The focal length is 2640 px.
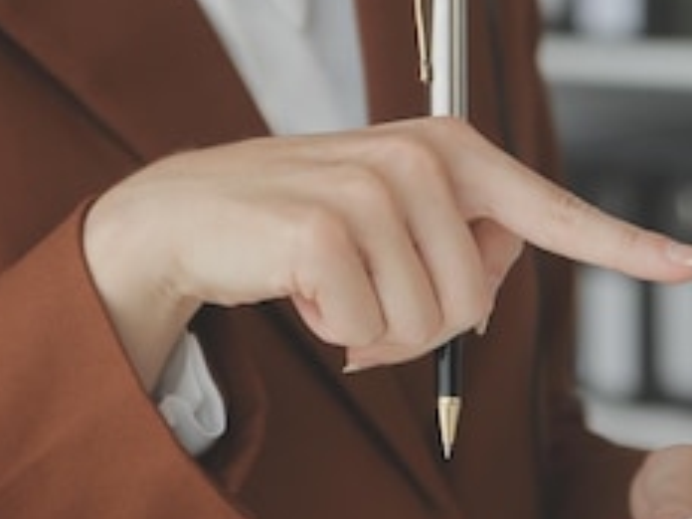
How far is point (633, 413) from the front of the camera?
3134 millimetres

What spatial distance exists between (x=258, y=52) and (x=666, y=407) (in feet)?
6.42

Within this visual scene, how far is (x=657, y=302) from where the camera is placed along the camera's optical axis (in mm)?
3102

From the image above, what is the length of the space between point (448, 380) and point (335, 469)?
9.3 inches

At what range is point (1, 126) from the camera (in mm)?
1109

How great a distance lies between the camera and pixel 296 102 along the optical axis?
123 cm

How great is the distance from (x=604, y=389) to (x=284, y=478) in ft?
6.77

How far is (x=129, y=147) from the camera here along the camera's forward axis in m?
1.13

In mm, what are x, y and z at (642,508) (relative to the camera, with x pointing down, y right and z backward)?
(117, 139, -1230)

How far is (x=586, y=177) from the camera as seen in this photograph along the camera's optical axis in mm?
3144

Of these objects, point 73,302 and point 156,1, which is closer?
point 73,302

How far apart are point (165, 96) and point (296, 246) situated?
1.00ft

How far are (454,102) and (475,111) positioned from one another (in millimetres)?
412

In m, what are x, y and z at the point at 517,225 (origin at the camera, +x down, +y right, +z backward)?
(-0.01, 0.05, -0.85)

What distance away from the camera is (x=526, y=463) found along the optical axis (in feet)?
4.26

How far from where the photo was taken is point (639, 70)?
3.05m

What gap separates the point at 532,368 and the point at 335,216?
1.57ft

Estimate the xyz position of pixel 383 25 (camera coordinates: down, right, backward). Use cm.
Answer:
(-11, 2, -125)

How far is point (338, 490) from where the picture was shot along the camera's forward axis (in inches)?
45.9
